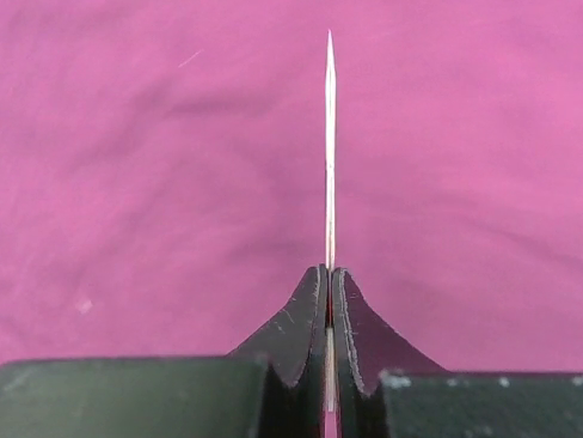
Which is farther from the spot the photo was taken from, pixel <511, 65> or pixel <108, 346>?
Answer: pixel <108, 346>
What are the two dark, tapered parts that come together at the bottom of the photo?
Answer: The gripper's jaws
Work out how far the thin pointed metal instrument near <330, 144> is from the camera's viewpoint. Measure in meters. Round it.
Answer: 0.19
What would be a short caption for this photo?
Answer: Gripper holding a slender pointed stick over pink
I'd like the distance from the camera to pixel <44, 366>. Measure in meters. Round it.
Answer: 0.04
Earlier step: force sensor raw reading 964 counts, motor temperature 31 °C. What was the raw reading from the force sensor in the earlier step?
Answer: The force sensor's raw reading was 964 counts.
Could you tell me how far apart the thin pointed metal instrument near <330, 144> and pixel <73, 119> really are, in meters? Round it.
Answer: 0.11
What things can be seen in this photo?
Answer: A thin pale pointed stick, the dark gripper jaws holding it, and a pink surface behind them.
